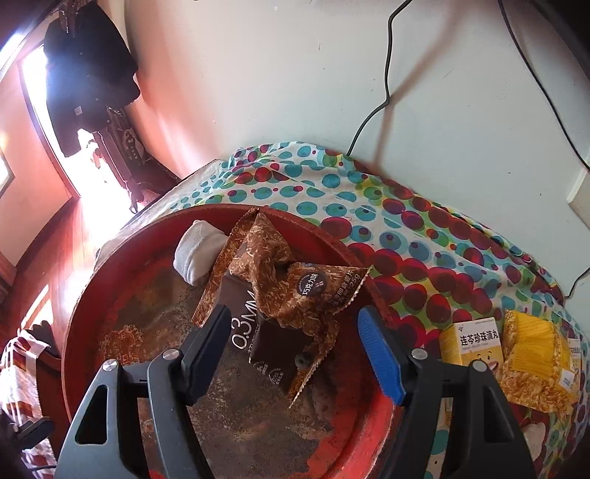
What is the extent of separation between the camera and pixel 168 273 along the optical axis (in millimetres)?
227

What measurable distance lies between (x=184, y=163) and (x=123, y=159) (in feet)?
1.439

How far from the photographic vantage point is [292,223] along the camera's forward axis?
0.207 meters

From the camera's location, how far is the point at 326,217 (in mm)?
261

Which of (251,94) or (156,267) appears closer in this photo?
(156,267)

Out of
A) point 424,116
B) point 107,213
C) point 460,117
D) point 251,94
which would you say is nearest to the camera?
point 460,117

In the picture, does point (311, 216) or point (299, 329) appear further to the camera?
point (311, 216)

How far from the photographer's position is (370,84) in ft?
0.720

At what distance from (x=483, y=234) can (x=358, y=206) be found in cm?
17.2

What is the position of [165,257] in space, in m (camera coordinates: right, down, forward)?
(-0.155, 0.008, 0.242)

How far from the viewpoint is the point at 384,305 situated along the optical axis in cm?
15.4

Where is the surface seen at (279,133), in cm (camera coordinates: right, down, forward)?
(-3.0, -23.0, 40.3)

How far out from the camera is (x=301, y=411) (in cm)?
14.3

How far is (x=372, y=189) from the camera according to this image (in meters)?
0.283

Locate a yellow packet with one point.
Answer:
(534, 353)

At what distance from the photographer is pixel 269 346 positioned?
13.8 cm

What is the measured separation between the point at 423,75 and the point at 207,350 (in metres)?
0.306

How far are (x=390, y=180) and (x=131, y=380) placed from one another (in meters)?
0.332
